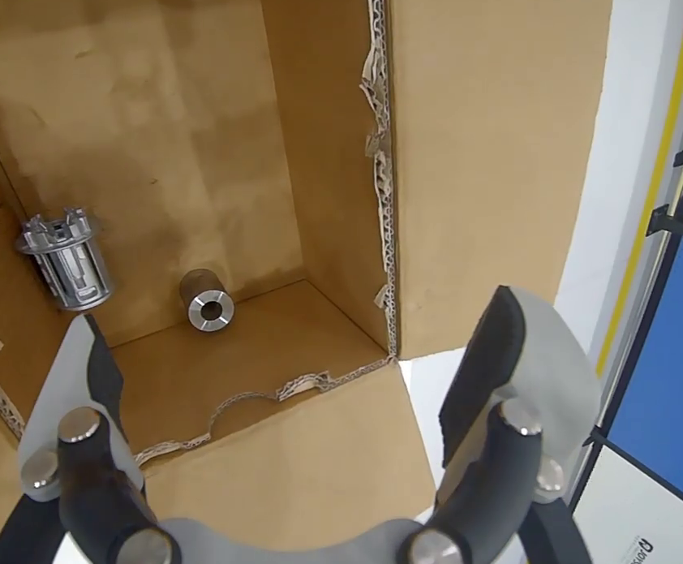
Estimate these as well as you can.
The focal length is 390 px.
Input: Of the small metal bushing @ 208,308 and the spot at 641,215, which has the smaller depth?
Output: the small metal bushing @ 208,308
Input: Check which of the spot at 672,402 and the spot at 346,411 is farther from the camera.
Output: the spot at 672,402
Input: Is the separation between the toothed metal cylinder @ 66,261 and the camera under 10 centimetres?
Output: no
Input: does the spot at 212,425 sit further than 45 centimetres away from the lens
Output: no
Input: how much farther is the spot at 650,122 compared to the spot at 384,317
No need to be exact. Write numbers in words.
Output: one hundred thirty-five centimetres
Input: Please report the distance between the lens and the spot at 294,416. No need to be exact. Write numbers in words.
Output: twenty-seven centimetres
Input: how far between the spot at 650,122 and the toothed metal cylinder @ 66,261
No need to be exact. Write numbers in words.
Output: two hundred nine centimetres
